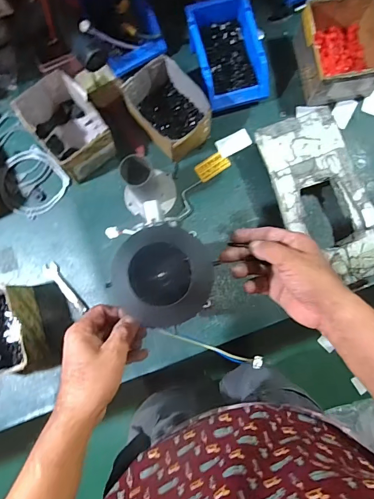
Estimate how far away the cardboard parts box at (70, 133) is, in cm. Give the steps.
Opposite edges: (33, 84), (102, 167)
Real size ≈ 19.6 cm
Apparent size = sqrt((102 - 33)^2 + (167 - 84)^2) = 108 px
Focal length ≈ 380 px
Distance = focal length * real size / apparent size = 380 * 19.6 / 108 = 69.0 cm
